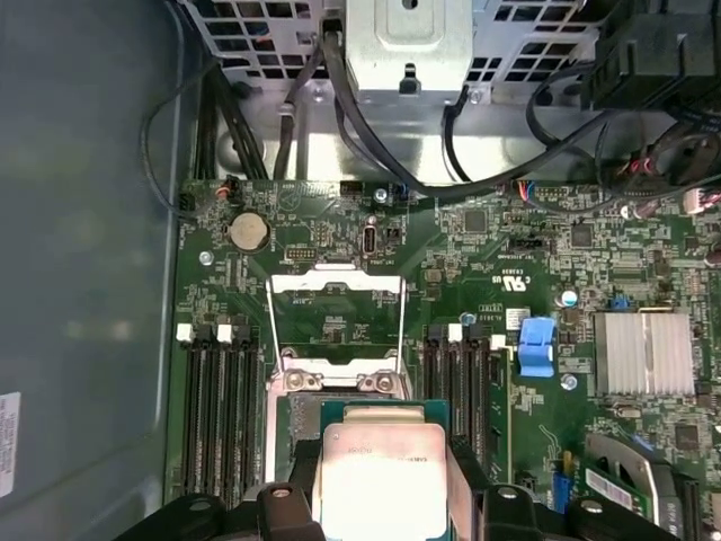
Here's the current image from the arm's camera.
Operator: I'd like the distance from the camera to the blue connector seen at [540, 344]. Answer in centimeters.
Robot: I'd estimate 23.3 cm.
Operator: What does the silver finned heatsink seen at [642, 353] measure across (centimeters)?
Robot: Approximately 4.5 cm.
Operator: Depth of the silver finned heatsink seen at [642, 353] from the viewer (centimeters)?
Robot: That's 22.5 cm.
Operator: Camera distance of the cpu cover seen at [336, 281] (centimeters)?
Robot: It's about 24.0 cm away.
